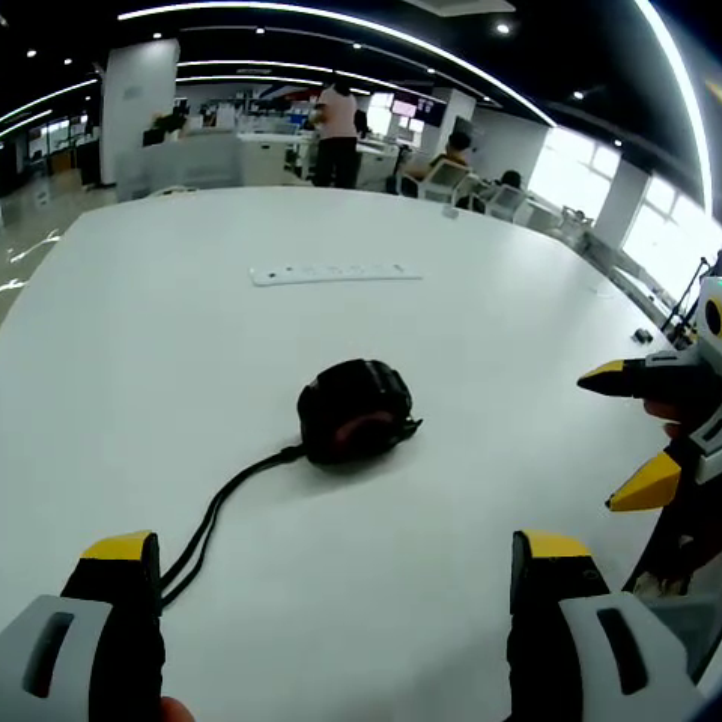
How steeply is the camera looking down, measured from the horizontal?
41°
